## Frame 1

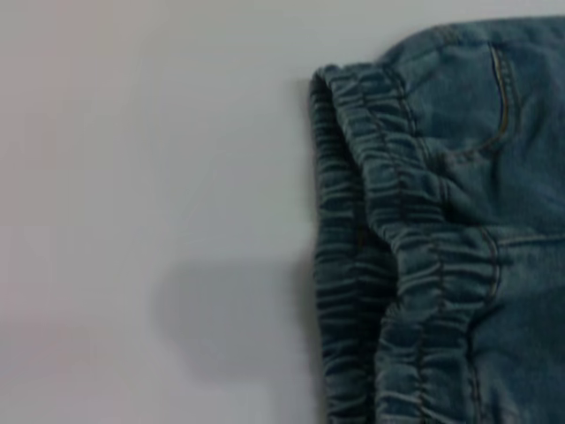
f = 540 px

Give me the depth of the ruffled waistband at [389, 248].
24.7 cm

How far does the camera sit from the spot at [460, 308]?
22.9 cm

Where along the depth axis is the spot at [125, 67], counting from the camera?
29.2 cm

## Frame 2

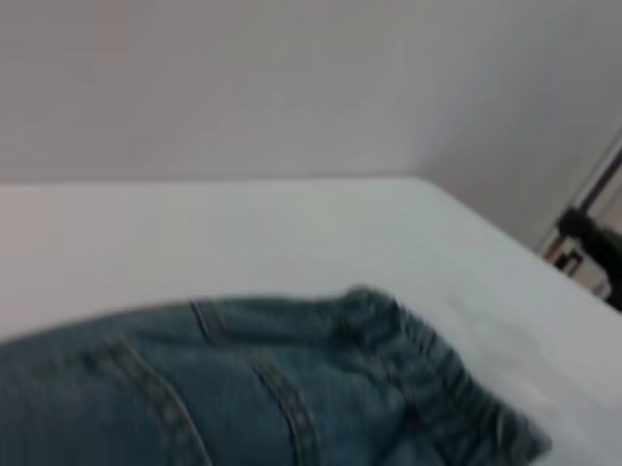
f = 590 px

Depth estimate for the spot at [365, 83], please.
56.3 cm

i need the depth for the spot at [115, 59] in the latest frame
39.7 cm

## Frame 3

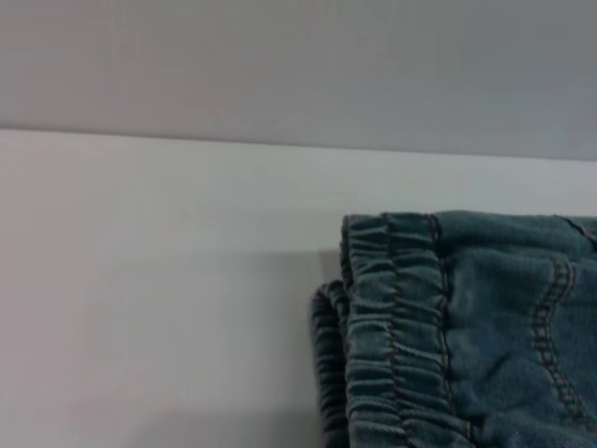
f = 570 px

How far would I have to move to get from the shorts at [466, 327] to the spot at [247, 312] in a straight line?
9.9 cm

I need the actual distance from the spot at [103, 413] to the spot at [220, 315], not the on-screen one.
6.6 cm

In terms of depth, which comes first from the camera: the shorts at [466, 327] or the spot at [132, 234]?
the shorts at [466, 327]

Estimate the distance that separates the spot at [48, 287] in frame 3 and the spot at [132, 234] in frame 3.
4.8 cm

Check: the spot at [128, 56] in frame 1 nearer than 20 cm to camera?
no

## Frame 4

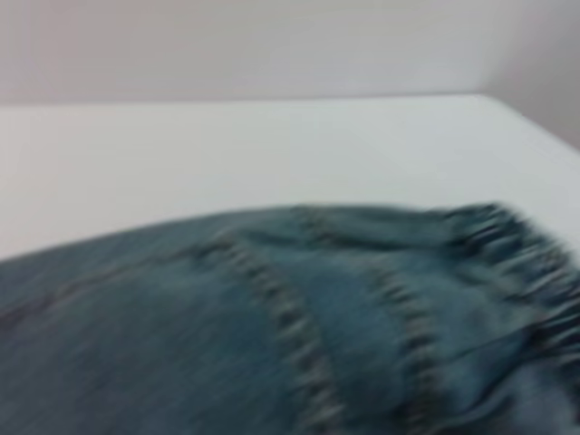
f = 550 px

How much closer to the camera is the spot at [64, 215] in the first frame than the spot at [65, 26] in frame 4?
9.2 cm

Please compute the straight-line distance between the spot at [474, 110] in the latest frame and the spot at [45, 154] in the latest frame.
42.9 cm

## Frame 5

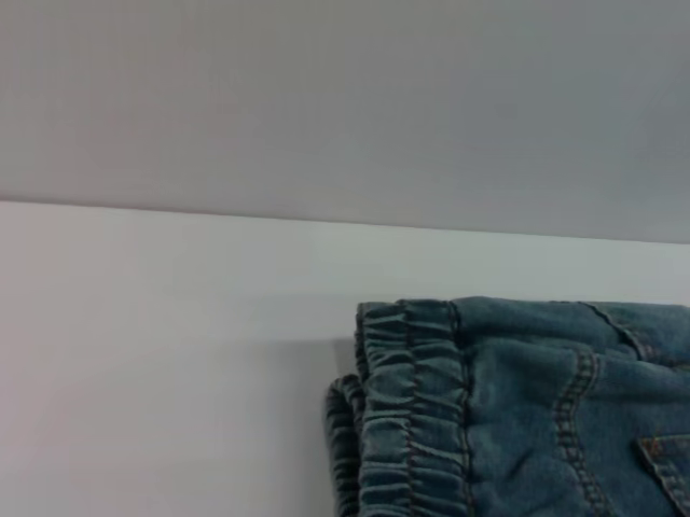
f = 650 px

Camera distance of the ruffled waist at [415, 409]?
26.0 cm

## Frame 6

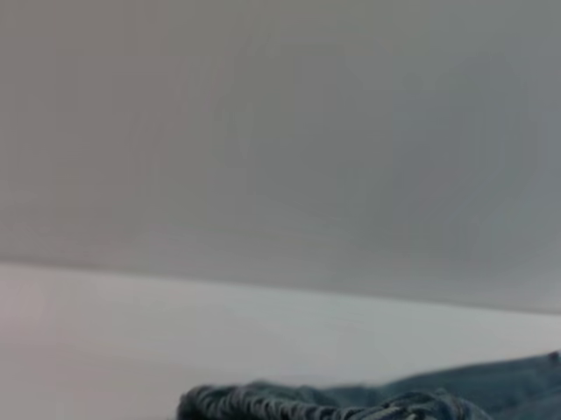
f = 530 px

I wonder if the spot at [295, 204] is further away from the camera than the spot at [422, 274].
no

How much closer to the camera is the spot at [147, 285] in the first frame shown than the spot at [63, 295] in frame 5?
6.9 cm

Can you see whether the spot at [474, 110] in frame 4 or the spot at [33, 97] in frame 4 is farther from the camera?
the spot at [474, 110] in frame 4

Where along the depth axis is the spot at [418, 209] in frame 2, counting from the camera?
66.5 cm

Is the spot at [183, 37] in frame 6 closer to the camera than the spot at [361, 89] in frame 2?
yes

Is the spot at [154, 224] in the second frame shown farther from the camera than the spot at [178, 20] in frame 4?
yes

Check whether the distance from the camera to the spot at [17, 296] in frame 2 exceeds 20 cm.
yes

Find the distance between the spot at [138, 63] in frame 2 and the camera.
40.9 cm

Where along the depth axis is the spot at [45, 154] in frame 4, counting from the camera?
30.5 cm

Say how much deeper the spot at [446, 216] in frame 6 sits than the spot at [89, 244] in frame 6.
7.2 cm

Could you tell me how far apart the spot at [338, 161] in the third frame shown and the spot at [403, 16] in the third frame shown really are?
9.2 cm

